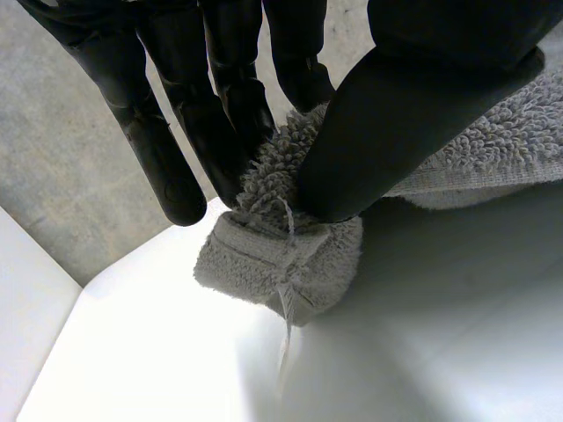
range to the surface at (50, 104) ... 55.7 centimeters
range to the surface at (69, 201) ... 60.7 centimeters
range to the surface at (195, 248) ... 49.8 centimeters
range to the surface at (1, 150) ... 55.5 centimeters
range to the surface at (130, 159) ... 61.7 centimeters
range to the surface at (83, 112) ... 57.5 centimeters
